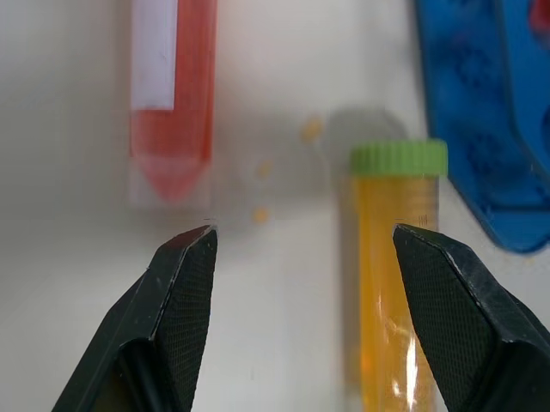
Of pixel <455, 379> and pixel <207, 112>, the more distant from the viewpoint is pixel <207, 112>.
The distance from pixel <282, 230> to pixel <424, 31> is 102 millimetres.
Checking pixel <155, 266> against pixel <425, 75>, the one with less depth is pixel <155, 266>.
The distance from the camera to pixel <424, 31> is 140 millimetres.
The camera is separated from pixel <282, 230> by 140 millimetres.
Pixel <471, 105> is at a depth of 141 millimetres.
